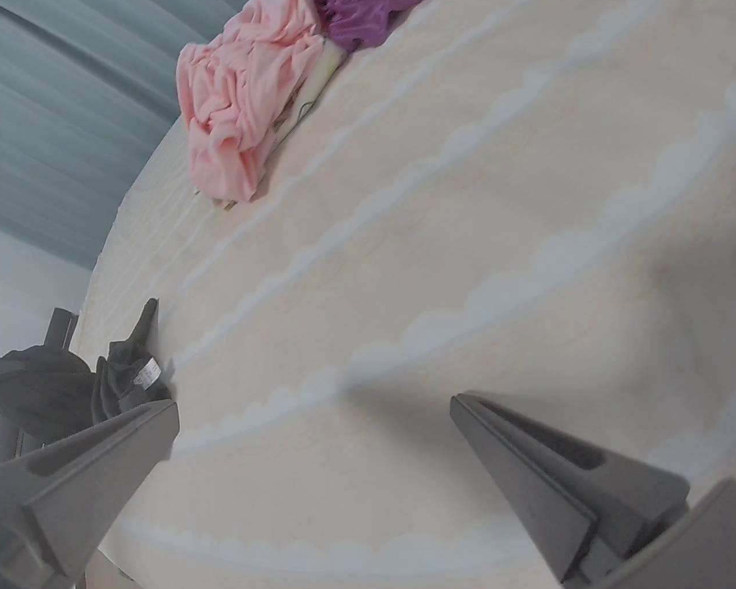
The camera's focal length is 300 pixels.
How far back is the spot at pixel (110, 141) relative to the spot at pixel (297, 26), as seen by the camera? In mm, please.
960 mm.
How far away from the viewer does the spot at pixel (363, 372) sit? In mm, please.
133 mm.
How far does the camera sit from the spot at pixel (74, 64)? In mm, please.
730 mm.
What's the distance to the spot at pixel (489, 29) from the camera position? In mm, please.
144 mm.
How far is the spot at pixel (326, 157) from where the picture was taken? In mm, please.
201 mm.
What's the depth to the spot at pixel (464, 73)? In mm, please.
148 mm.
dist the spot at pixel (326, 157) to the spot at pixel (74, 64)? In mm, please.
1780 mm.
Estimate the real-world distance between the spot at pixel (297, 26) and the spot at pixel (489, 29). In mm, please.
171 mm.
